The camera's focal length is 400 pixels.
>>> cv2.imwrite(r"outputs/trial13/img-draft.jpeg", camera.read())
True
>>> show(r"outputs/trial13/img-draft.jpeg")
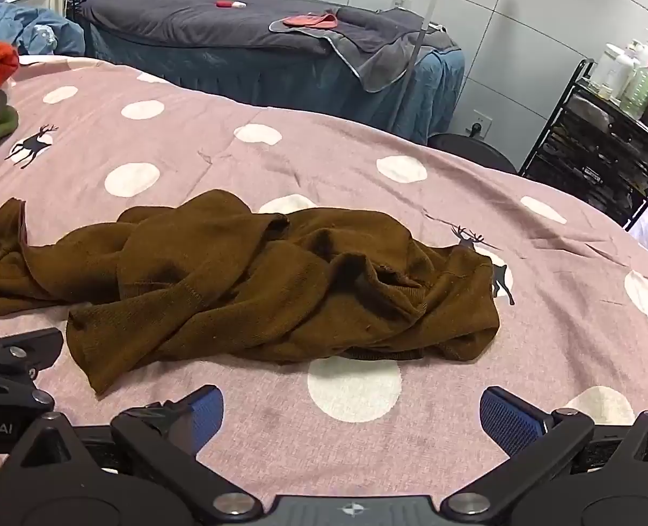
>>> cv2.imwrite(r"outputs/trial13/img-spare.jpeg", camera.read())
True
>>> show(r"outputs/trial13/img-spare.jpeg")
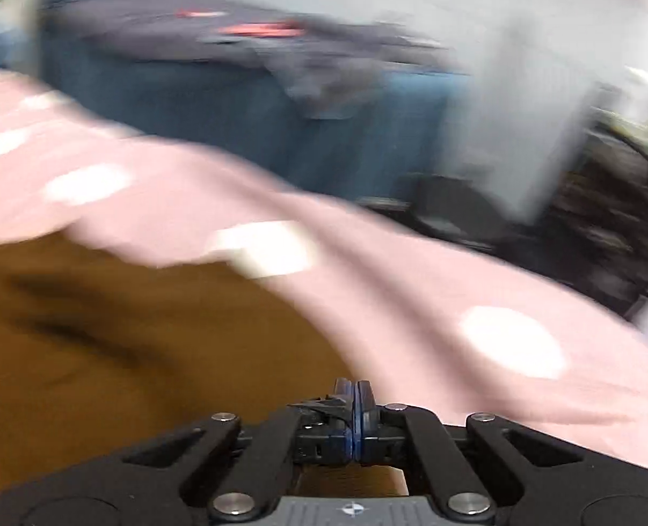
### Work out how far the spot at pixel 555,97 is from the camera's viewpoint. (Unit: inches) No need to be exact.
37 inches

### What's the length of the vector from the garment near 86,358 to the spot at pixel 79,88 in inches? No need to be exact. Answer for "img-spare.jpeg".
48 inches

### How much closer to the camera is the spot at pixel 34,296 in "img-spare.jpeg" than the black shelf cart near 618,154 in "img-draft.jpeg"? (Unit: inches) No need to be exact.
22 inches

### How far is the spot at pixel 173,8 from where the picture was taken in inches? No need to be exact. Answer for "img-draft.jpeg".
40 inches

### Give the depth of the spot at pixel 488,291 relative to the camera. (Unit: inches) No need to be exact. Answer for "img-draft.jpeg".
12 inches

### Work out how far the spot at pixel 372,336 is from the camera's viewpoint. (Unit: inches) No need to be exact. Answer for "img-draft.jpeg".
10 inches

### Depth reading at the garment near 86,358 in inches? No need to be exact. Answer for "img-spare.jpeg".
7 inches

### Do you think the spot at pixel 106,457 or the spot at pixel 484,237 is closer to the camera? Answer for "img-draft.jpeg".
the spot at pixel 106,457

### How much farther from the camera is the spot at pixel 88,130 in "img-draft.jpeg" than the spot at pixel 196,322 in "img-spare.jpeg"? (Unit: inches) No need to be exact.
9 inches

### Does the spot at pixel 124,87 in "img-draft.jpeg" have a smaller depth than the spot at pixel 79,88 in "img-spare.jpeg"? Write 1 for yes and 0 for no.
1

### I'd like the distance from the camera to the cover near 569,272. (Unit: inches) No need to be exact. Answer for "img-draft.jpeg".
14 inches

